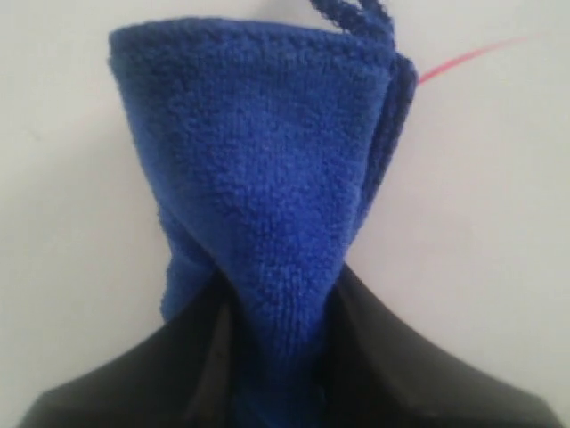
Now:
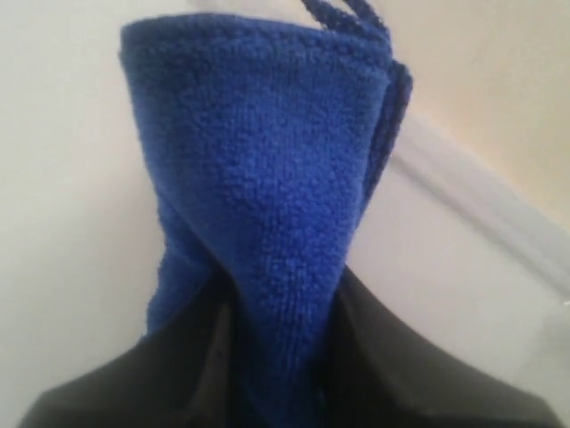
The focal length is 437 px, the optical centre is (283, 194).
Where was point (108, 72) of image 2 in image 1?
out of view
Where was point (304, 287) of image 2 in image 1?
moved
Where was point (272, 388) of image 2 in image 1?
moved
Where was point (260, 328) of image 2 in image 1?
moved
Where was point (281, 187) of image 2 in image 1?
moved
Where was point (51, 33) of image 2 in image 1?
out of view
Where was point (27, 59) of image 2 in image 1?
out of view
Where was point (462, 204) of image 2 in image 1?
out of view
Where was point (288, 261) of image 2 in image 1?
moved
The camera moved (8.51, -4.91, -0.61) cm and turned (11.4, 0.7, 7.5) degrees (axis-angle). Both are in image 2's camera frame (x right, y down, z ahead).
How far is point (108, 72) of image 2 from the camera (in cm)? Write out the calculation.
In image 1: out of view, so can't triangulate
Estimated depth ~ 14.1 cm
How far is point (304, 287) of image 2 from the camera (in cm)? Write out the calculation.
In image 1: it moved, so can't triangulate
Estimated depth ~ 9.3 cm
